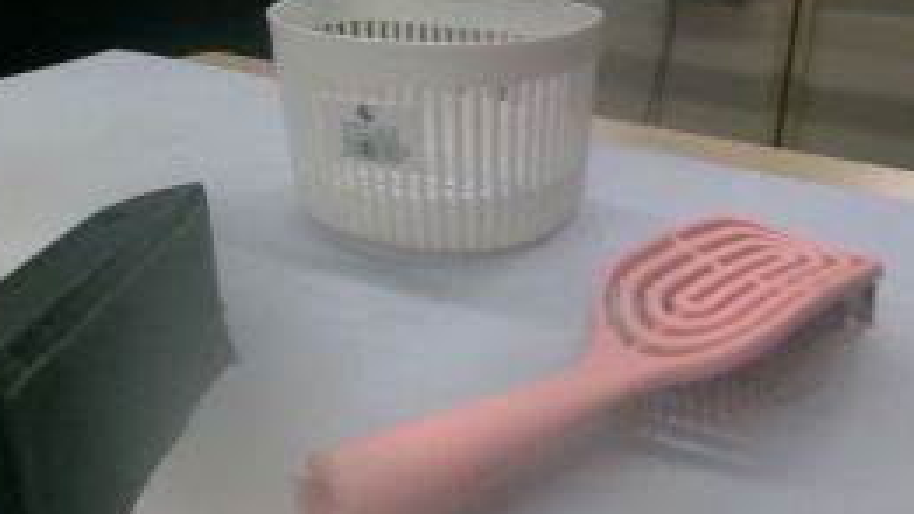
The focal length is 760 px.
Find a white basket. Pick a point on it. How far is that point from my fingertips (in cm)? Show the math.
Where the fingertips would meet: at (580, 200), depth ≈ 11.2 cm
White basket: at (435, 78), depth ≈ 30.6 cm
Ahead = object depth − fingertip depth = 30.6 − 11.2 = 19.4 cm
Right of the fingertips ≈ -4.3 cm
Down from the fingertips ≈ -3.8 cm
Total distance = √(ahead² + right² + down²) = √(19.4² + (-4.3)² + (-3.8)²) = 20.2 cm
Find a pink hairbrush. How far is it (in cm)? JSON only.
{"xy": [709, 295], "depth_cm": 26.0}
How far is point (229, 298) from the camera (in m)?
0.313
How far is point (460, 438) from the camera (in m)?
0.198
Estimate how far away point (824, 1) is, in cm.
139.0
